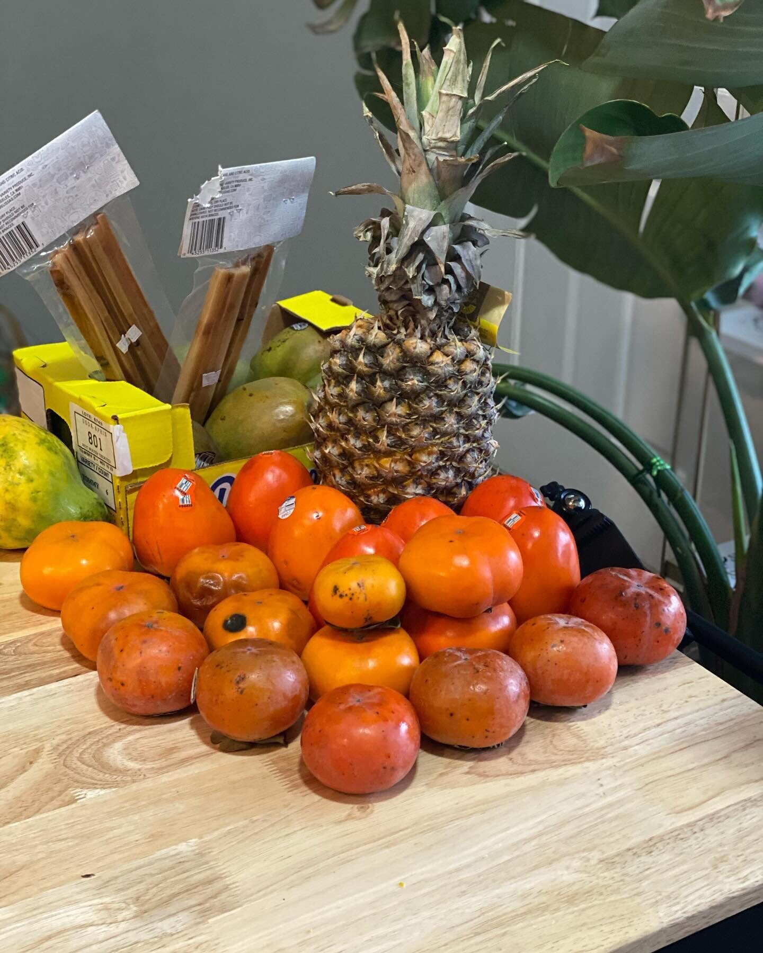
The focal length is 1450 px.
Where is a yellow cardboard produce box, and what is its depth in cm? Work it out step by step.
Position in the image: (136, 417)
Opposite edges: (59, 438), (360, 312)
Apparent size = sqrt((360 - 59)^2 + (438 - 312)^2) = 326 px
True size ≈ 23.2 cm
Depth = focal length * true size / apparent size = 1450 * 23.2 / 326 = 103.2 cm
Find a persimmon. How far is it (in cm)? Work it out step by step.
Position in the image: (461, 565)
Opposite edges: (400, 569), (521, 562)
Apparent size = sqrt((521 - 400)^2 + (569 - 562)^2) = 121 px
True size ≈ 7.3 cm
Depth = focal length * true size / apparent size = 1450 * 7.3 / 121 = 87.5 cm
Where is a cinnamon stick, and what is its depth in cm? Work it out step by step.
Position in the image: (244, 319)
Opposite edges: (215, 405), (267, 245)
Apparent size = sqrt((267 - 215)^2 + (405 - 245)^2) = 168 px
True size ≈ 12.5 cm
Depth = focal length * true size / apparent size = 1450 * 12.5 / 168 = 107.9 cm
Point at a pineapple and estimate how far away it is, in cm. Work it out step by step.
Position in the image: (424, 291)
Opposite edges: (381, 517), (454, 28)
Apparent size = sqrt((454 - 381)^2 + (517 - 28)^2) = 494 px
True size ≈ 33.3 cm
Depth = focal length * true size / apparent size = 1450 * 33.3 / 494 = 97.7 cm
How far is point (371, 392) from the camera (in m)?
0.984
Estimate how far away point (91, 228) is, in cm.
101.3
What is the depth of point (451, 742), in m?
0.846
